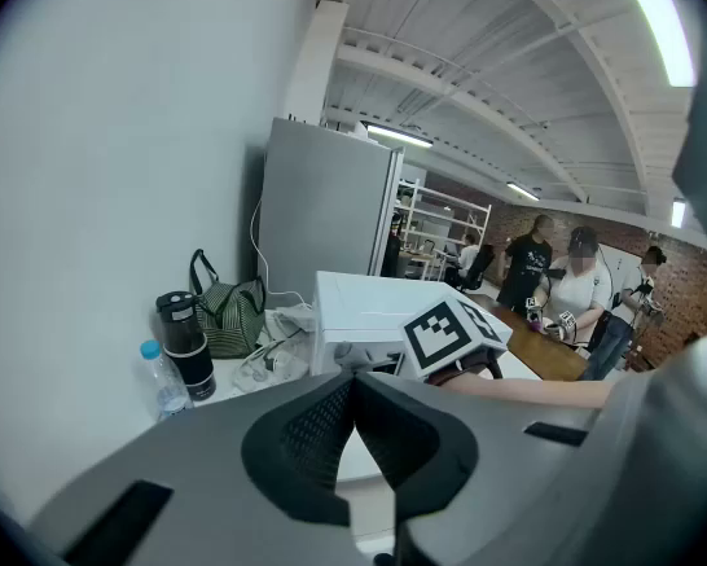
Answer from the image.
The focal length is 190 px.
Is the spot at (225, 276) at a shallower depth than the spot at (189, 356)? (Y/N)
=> N
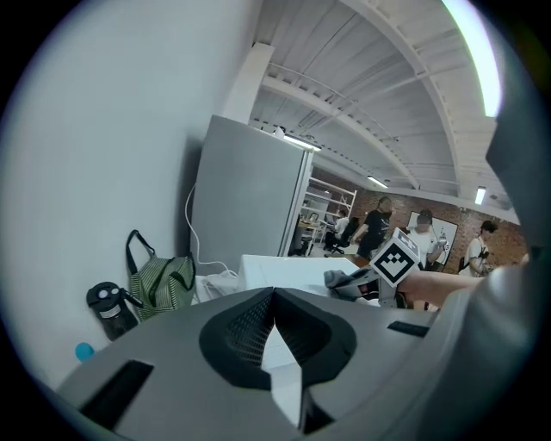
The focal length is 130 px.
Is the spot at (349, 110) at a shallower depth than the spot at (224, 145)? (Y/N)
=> N
